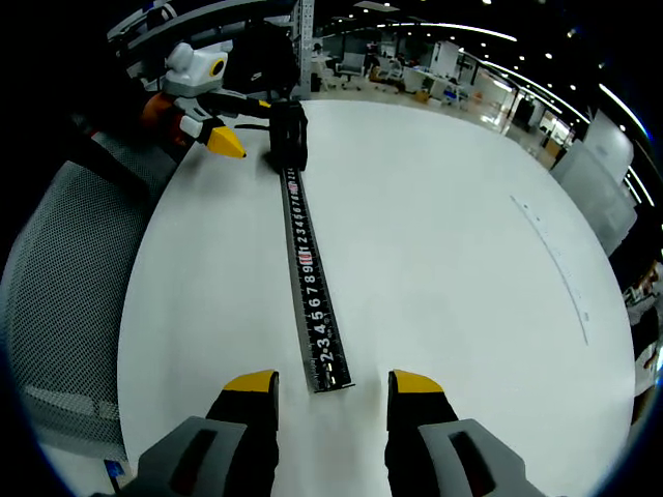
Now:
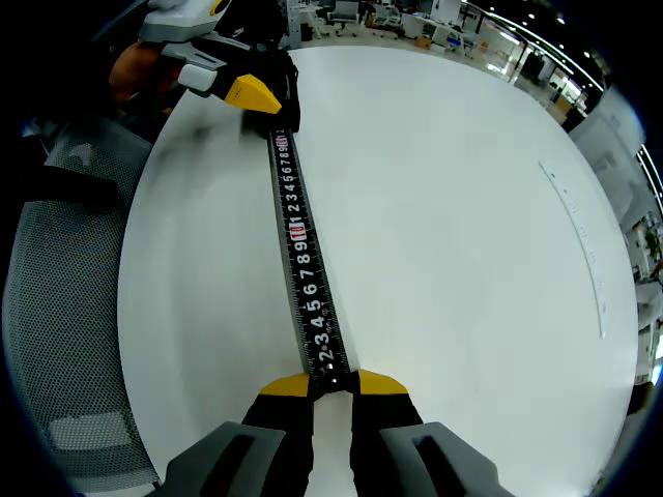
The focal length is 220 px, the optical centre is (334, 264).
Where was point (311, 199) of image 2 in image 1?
[316, 228]
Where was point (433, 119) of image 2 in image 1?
[422, 168]
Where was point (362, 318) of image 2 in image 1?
[356, 325]
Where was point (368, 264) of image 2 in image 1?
[362, 281]
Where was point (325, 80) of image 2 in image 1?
[332, 131]
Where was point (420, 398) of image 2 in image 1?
hidden
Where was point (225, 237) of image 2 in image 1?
[239, 252]
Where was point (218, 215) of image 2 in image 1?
[234, 234]
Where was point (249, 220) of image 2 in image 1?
[262, 240]
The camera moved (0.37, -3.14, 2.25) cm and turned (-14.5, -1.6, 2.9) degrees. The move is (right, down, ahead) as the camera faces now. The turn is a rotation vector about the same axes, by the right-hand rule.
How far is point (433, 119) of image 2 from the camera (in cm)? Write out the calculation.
Match in image 1: (422, 168)
Lens distortion: too large to triangulate
Depth by eye ≈ 20.8 cm
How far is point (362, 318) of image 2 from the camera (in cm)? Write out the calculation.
Match in image 1: (356, 325)
Lens distortion: small
With the camera's turn undone = (356, 325) rotated by (14.5, 1.6, -2.9) degrees = (363, 267)
Parallax in y = 267 − 318 = -51 px
Pixels from centre = 267 − 264 = 3 px
Depth = (focal length × move down − pixels from centre × move ahead) ÷ parallax = (220 × (-3.14) − 3 × 2.25) ÷ (-51) = (-690.8 − 6.75) ÷ (-51) = -697.55 ÷ (-51) = 13.7 cm
